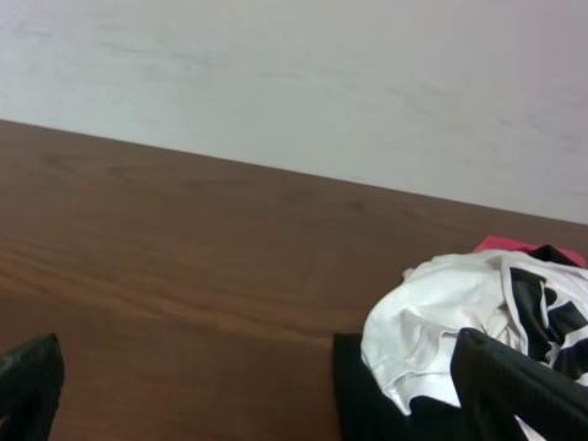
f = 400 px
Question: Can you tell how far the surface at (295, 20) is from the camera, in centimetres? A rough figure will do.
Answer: Maybe 51 cm.

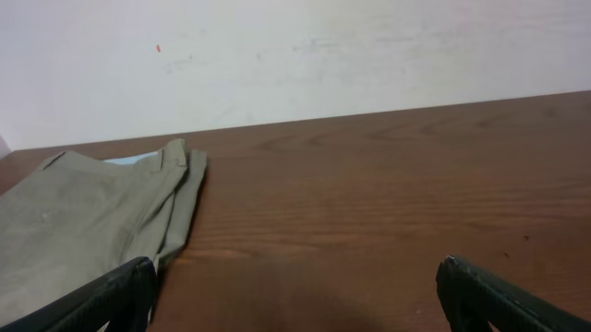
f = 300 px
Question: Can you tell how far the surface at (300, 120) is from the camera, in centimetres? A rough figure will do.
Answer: Maybe 61 cm.

